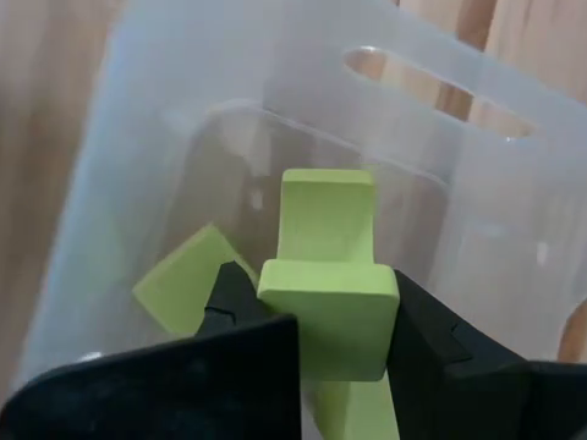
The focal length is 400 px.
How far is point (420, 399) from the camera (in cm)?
7.1
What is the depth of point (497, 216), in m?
0.186
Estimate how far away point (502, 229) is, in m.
0.188
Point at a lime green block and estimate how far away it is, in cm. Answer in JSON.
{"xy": [173, 291], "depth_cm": 11.4}
